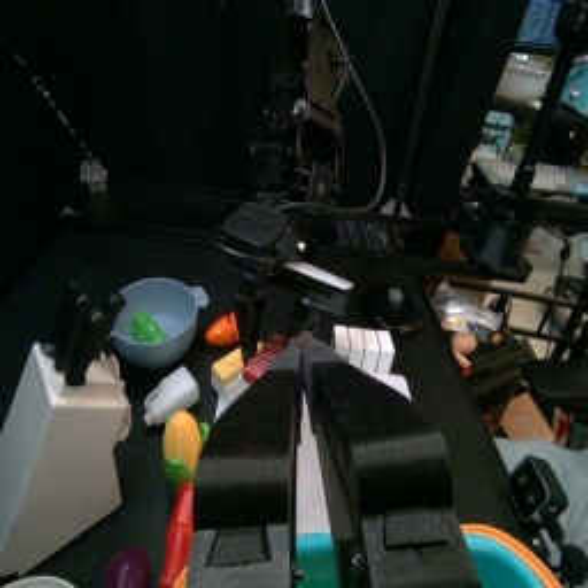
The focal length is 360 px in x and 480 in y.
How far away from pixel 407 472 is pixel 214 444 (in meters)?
0.040

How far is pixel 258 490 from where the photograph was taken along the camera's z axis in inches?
2.77

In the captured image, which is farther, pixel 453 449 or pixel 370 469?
pixel 453 449

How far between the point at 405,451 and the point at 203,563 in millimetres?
42

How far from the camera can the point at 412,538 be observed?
67mm

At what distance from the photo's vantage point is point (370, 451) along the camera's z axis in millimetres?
73

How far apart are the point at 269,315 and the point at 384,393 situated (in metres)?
0.581

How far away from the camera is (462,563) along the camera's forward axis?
6.4 cm

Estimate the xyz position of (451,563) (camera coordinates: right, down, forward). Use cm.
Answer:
(2.9, 3.6, 6.4)

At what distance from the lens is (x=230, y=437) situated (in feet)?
0.259

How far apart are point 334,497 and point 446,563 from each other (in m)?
0.045

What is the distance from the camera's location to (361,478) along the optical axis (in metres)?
0.070

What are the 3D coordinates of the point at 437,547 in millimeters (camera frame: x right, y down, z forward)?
(28, 35, 66)

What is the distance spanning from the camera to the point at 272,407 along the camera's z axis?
0.297 ft

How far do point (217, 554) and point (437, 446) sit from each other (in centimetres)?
4.6

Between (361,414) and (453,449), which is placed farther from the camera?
(453,449)

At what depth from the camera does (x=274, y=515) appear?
0.070m

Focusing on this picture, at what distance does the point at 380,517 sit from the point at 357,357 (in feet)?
1.779

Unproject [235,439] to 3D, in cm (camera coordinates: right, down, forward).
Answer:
(-1.1, 2.3, 7.8)

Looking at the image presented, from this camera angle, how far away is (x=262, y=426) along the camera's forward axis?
83 mm
